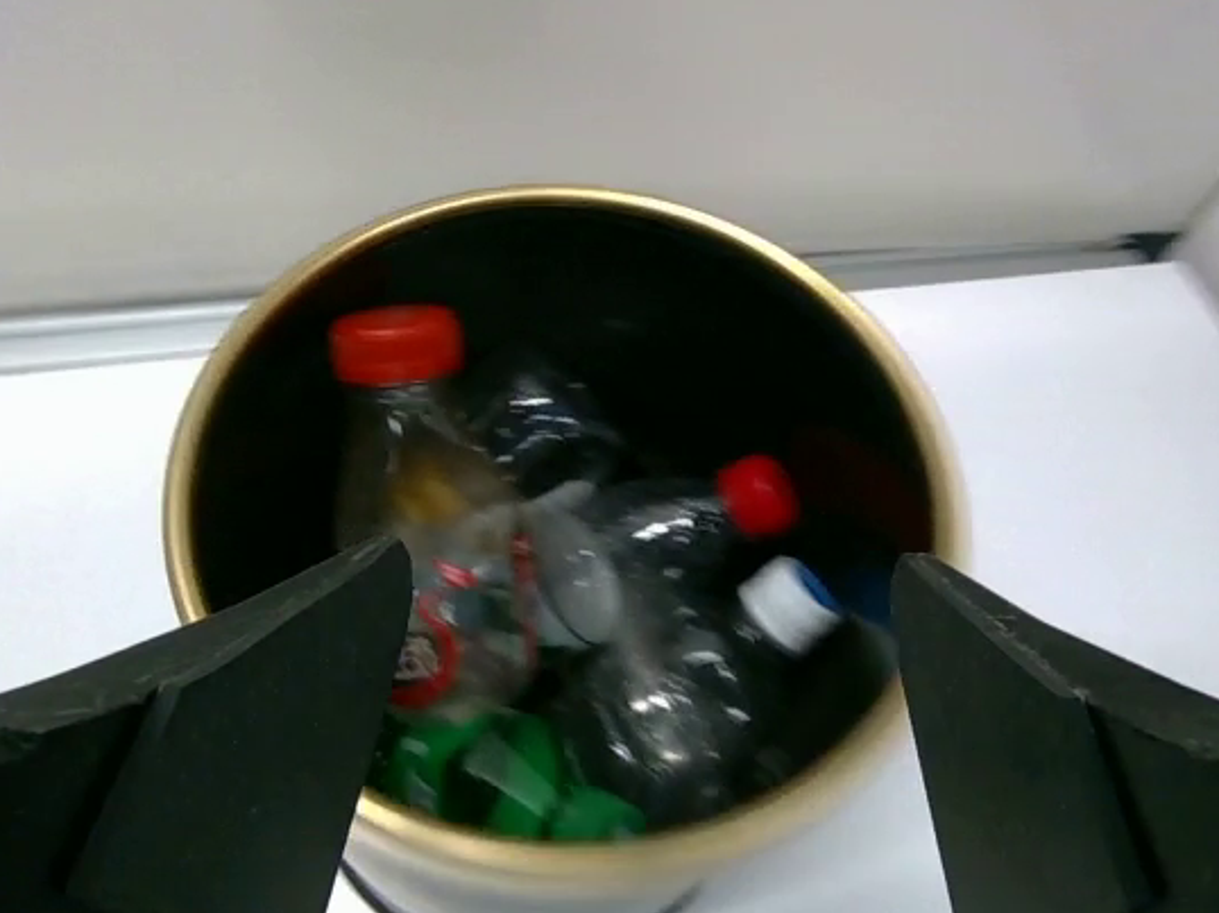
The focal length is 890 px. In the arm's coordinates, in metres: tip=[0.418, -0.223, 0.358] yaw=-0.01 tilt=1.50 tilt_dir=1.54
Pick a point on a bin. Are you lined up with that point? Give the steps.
Bin: at (714, 345)
Going straight down, the gripper lands at: (551, 828)
Offset right in the image ≈ 0.044 m
Offset up in the image ≈ 0.170 m
Image right, in the arm's axes = (cos(yaw), sin(yaw)) = (cos(-0.01), sin(-0.01)) = (1.000, -0.010)
Image up, in the arm's axes = (-sin(yaw), cos(yaw)) = (0.010, 1.000)
Move = offset right × image right + offset up × image up = 0.044 × (1.000, -0.010) + 0.170 × (0.010, 1.000) = (0.046, 0.170) m
Target = tip + move = (0.418, -0.223) + (0.046, 0.170) = (0.464, -0.053) m
Distance to move = √(0.046² + 0.170²) = 0.176 m
Lined up (within 0.02 m)? 0.176 ≥ 0.02, so no
